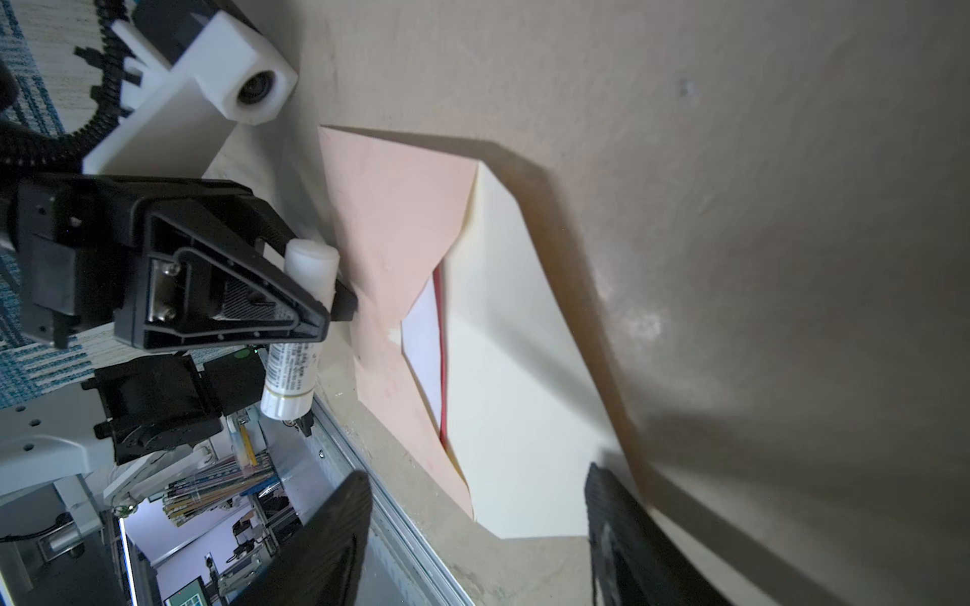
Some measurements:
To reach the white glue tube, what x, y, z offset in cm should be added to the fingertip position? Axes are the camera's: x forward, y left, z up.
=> (6.6, 7.8, 6.8)
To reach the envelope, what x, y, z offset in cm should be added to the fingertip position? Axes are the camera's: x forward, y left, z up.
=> (2.3, 1.7, 7.9)
